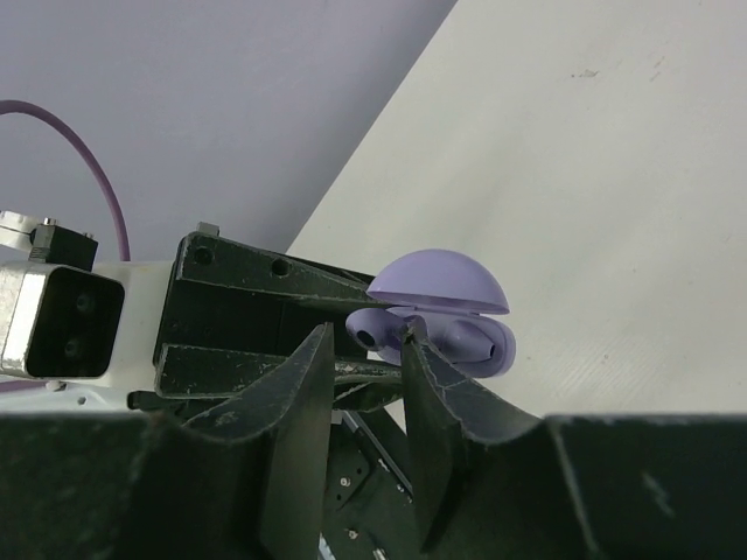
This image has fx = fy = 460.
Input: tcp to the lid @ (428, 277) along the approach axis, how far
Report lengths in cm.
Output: Around 0.9 centimetres.
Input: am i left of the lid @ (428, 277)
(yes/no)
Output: Yes.
